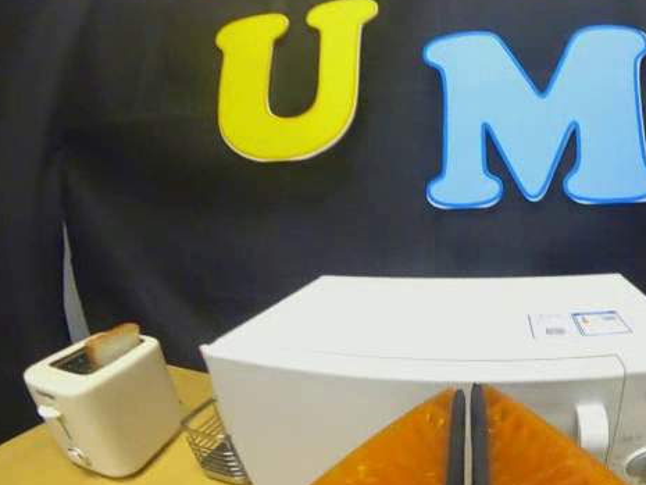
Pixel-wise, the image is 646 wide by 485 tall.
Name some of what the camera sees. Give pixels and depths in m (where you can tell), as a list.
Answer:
- small wire basket [214, 442]
- cream toaster [103, 405]
- bread slice [110, 342]: 0.522 m

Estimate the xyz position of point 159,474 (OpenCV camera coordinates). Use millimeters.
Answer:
(-241, 335, 490)

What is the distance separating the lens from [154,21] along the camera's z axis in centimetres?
81.5

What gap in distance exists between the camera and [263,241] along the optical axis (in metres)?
0.756

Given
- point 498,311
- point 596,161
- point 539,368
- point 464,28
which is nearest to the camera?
point 539,368

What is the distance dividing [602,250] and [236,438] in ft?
1.709

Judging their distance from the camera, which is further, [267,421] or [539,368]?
[267,421]

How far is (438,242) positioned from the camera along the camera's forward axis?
0.632 metres

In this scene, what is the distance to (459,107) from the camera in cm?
58.8

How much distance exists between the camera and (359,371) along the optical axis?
0.981ft

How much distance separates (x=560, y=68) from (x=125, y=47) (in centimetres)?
85.2

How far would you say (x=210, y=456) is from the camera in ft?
1.562

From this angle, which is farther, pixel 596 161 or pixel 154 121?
pixel 154 121

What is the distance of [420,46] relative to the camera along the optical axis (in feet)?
1.990

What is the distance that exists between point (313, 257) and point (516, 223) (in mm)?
317

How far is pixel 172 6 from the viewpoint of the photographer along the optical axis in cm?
80.2

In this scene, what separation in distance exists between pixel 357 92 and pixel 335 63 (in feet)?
0.234

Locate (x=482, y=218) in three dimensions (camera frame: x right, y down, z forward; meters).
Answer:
(0.219, -0.037, 0.599)
